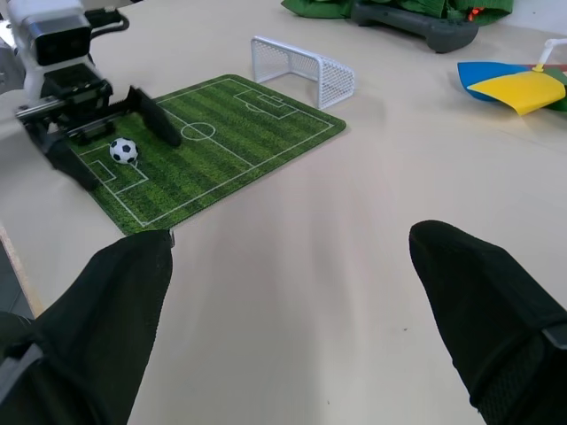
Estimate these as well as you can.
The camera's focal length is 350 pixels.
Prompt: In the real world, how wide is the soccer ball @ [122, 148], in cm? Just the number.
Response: 2.2

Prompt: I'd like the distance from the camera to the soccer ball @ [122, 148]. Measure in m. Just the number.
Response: 0.296

